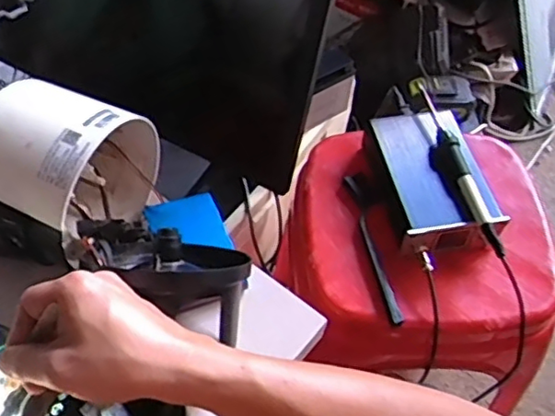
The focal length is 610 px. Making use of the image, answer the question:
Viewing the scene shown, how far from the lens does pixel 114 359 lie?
1.163 feet

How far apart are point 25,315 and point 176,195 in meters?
0.382

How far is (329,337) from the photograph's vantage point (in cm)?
60.1

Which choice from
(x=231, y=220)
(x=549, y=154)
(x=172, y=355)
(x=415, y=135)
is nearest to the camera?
(x=172, y=355)

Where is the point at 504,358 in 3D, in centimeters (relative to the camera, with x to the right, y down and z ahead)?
(22.8, 15.1, 61.4)

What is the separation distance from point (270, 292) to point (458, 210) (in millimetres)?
200

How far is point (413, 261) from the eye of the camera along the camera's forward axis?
59.6cm

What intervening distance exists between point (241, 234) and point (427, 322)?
29.8 cm

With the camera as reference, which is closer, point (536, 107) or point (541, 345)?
point (541, 345)

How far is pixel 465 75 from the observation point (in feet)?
3.737

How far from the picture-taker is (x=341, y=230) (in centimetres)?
62.8

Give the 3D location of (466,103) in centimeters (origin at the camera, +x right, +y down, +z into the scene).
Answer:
(34.3, -19.0, 112.2)

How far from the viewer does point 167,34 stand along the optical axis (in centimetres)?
128.4

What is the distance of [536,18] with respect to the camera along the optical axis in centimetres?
123.7

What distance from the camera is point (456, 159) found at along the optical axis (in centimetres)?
61.0

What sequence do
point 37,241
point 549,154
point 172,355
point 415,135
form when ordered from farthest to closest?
1. point 549,154
2. point 415,135
3. point 37,241
4. point 172,355

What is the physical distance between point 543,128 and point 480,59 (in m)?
0.237

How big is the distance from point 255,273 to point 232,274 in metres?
0.091

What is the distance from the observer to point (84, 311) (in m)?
0.360

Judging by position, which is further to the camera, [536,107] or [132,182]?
[536,107]

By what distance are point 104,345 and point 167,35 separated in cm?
103.7

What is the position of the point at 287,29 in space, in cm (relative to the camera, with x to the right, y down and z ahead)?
(1.2, -21.1, 73.1)

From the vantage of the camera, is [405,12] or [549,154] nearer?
[405,12]
